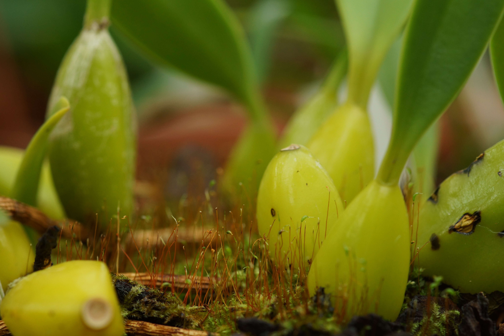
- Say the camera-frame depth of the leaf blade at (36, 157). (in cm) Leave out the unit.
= 12.4
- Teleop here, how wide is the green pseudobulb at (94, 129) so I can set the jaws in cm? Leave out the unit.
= 2.0
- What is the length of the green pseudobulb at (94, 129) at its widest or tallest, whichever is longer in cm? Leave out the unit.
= 5.4
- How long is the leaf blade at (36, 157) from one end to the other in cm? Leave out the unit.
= 2.5
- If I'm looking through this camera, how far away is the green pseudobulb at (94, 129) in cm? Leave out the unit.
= 13.6
